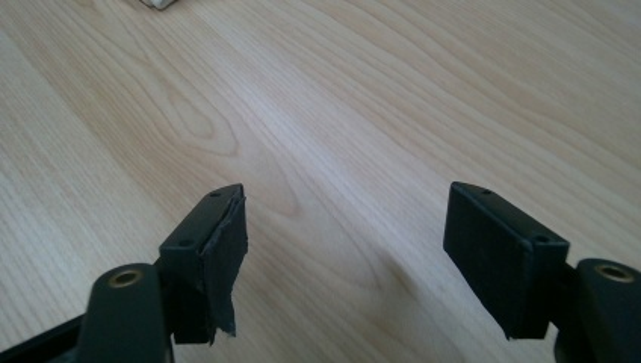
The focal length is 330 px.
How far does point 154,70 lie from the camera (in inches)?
6.01

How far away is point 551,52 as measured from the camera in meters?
0.19

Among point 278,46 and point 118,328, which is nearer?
point 118,328

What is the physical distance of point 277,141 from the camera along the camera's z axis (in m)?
0.14

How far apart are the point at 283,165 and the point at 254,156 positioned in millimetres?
13

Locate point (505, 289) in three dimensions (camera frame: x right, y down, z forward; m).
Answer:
(0.041, 0.024, 0.072)

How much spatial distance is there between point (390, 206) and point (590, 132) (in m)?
0.12

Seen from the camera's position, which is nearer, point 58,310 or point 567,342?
point 567,342

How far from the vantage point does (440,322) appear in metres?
0.12

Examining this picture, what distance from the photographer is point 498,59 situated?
0.595 feet

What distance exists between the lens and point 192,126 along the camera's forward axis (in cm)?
14.0

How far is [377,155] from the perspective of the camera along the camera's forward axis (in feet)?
0.47

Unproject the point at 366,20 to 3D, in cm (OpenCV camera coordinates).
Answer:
(2.6, -9.1, 18.5)

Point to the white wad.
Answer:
(157, 3)

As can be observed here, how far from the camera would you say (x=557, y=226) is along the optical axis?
13.7 centimetres

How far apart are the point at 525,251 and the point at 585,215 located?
0.346 ft

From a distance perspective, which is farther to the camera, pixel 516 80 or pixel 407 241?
pixel 516 80

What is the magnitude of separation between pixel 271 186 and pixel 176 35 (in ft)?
0.32
